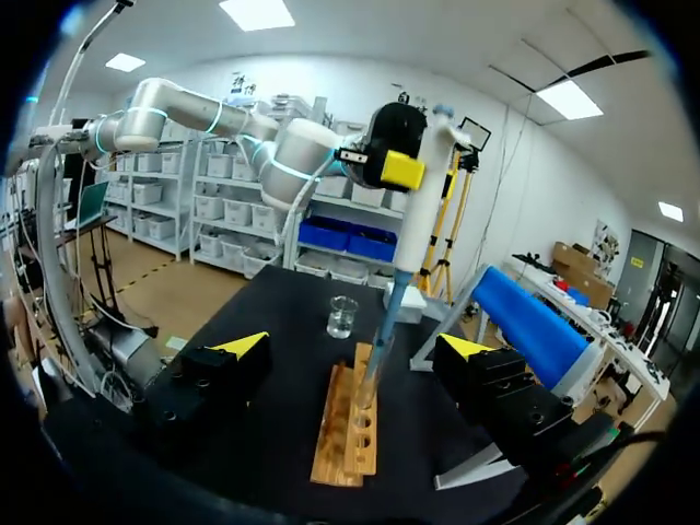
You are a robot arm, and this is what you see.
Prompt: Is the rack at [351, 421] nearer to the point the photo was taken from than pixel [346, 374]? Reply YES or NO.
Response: YES.

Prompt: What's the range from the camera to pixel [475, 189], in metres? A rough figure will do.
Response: 2.25 m.

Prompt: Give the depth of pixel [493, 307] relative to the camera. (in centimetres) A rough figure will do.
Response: 32 cm.

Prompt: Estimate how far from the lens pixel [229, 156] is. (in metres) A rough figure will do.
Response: 1.83 m.

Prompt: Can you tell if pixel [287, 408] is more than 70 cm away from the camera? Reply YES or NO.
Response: NO.

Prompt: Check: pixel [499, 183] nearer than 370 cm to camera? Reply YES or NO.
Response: YES.

